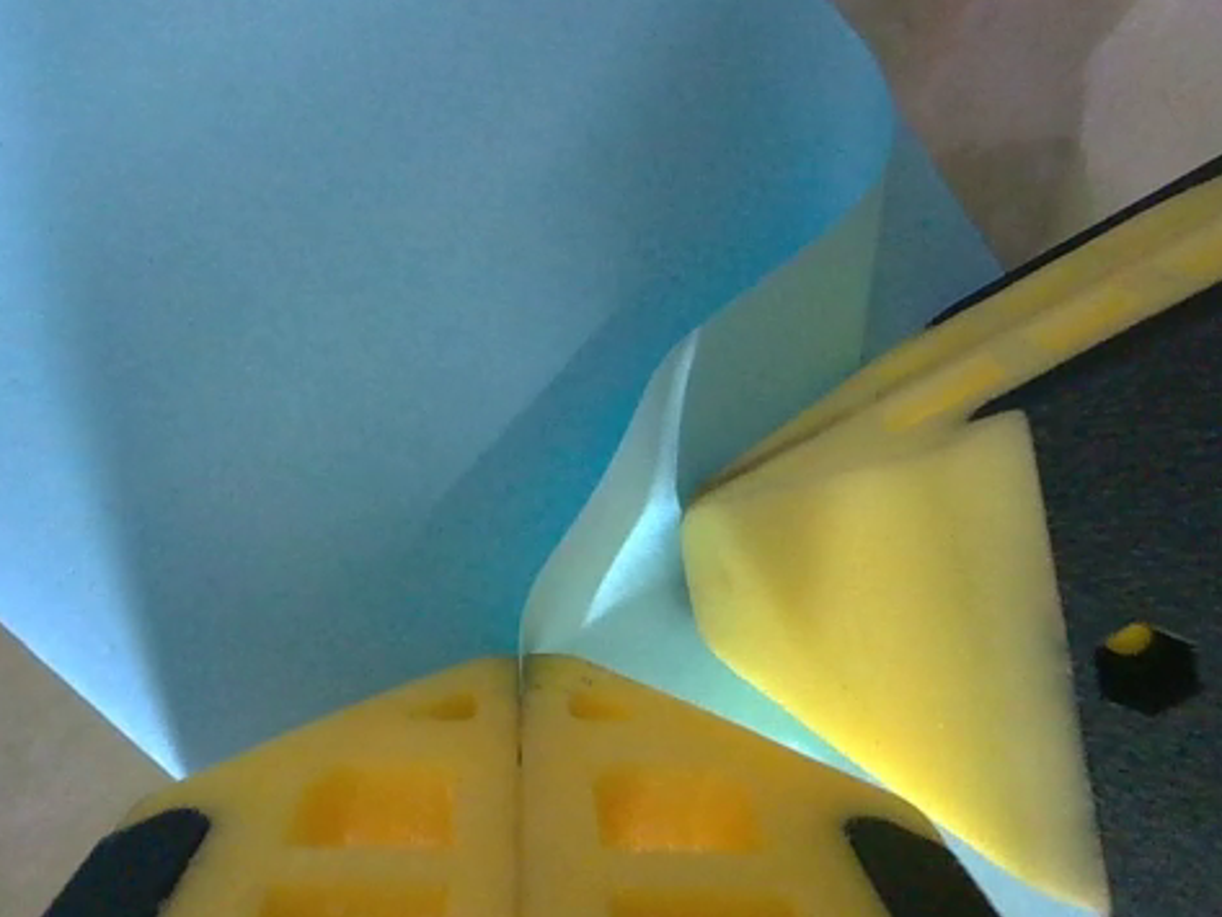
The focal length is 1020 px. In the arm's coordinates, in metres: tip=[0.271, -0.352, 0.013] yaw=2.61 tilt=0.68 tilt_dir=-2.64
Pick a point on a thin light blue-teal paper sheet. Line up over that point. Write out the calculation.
Thin light blue-teal paper sheet: pixel (236, 127)
Where the gripper would land: (517, 642)
Error right in the image ~ -0.028 m
Error up in the image ~ 0.045 m
Image right, in the arm's axes = (cos(yaw), sin(yaw)) = (cos(2.61), sin(2.61)) = (-0.862, 0.507)
Image up, in the arm's axes = (-sin(yaw), cos(yaw)) = (-0.507, -0.862)
Move = error right * image right + error up * image up = -0.028 * (-0.862, 0.507) + 0.045 * (-0.507, -0.862) = (0.001, -0.053) m
Target = tip + move = (0.271, -0.352) + (0.001, -0.053) = (0.272, -0.405) m
Length of the move = sqrt(0.001**2 + (-0.053)**2) = 0.053 m
Lined up to begin with (within 0.02 m)? 0.053 >= 0.02, so no
